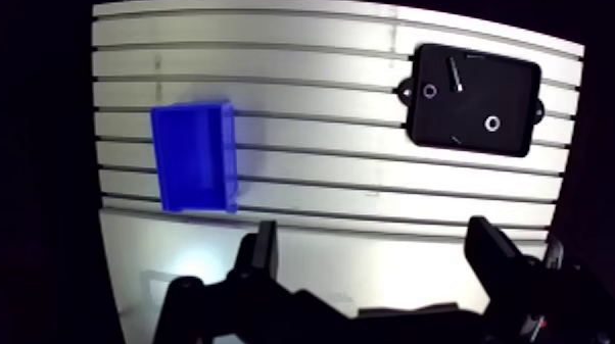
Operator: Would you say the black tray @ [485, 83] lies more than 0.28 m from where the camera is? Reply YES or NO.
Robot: YES.
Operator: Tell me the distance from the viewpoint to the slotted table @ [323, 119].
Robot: 0.567 m.
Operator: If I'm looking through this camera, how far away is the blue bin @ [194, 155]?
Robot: 0.585 m.
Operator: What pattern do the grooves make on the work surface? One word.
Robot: Stripes
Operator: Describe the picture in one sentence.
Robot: A dark gripper is over a pale grooved surface holding an empty blue bin and a black tray with a few small metal parts in it.
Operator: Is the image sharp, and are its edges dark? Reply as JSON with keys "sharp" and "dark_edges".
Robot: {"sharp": false, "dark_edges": true}
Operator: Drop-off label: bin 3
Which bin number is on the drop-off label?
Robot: Bin 3
